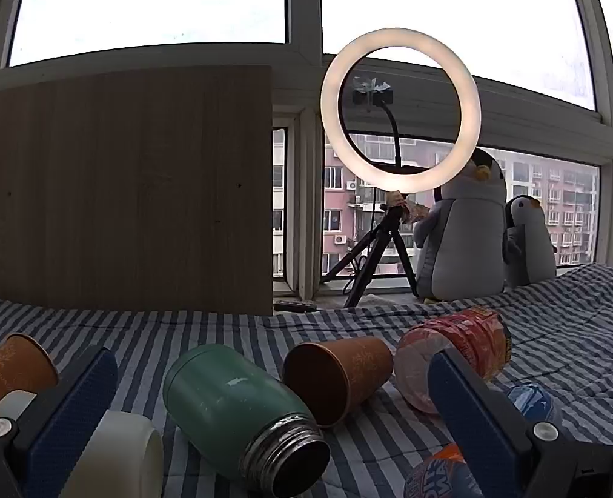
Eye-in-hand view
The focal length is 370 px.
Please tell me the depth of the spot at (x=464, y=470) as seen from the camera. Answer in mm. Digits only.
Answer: 149
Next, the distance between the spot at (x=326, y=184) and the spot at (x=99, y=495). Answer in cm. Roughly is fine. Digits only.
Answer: 62
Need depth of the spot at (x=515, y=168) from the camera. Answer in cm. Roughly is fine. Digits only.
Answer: 77
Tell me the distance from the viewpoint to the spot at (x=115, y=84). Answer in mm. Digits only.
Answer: 520
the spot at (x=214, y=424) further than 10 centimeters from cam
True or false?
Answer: True.
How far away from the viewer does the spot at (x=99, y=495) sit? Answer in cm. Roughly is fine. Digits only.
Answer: 14
